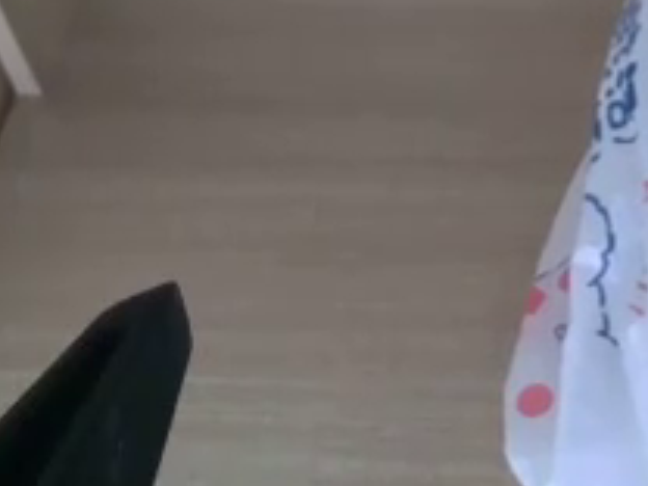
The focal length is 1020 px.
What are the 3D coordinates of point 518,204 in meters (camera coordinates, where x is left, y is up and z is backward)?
(-0.106, 0.021, -0.569)

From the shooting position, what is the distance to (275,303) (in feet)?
1.777

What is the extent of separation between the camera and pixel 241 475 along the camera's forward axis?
481 mm

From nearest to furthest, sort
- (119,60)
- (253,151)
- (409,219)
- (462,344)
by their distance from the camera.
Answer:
(462,344), (409,219), (253,151), (119,60)

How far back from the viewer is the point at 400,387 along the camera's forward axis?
1.643ft

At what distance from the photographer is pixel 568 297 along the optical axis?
1.448 feet

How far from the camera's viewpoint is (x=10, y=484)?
9.3cm

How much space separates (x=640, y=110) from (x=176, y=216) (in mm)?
262

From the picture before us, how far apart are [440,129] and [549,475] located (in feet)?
0.831

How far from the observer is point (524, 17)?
0.668 metres

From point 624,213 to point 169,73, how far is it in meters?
0.330

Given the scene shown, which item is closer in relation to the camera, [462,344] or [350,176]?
[462,344]

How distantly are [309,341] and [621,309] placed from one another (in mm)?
168

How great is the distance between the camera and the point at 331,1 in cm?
69.4

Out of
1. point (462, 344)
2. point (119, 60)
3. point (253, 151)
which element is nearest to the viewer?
point (462, 344)

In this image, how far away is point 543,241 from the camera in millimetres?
549

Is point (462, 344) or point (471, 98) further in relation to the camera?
point (471, 98)

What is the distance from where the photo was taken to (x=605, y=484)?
404mm

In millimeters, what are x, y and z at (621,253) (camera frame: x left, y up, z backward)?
(-124, -4, -428)

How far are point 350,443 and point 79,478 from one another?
0.395 m

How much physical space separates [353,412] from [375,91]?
222mm

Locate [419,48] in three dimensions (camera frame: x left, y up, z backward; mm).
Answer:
(-59, 119, -658)
